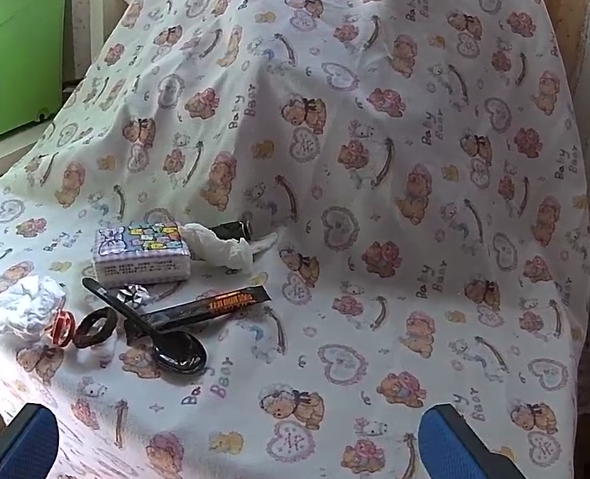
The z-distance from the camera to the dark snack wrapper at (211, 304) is 28.9 centimetres.
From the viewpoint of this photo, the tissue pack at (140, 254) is 30.7 centimetres away.
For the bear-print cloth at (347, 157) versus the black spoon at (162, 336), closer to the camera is the black spoon.
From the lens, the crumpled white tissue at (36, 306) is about 26.7 centimetres away.
